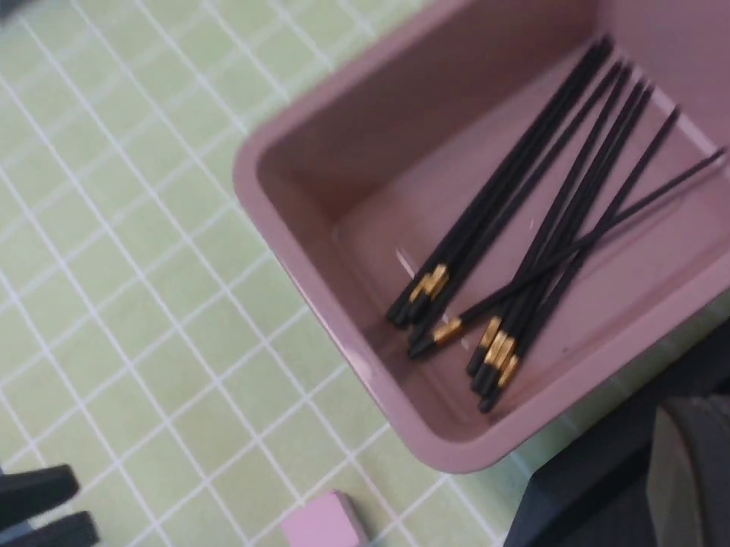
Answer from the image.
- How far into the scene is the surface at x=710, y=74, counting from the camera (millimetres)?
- I'd say 403 millimetres.
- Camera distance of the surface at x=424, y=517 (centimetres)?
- Around 41.4 centimetres.
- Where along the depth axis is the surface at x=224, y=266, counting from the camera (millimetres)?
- Its depth is about 496 millimetres.
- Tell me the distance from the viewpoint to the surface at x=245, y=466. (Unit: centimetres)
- Depth: 44.6 centimetres.
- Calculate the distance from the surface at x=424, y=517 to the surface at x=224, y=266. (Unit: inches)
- I'd say 8.6 inches.
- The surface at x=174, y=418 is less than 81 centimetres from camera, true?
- yep
